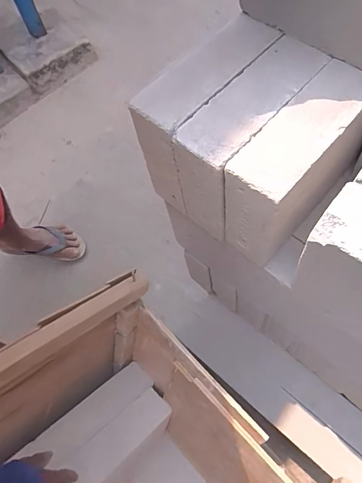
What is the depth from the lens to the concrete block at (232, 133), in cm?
53.0
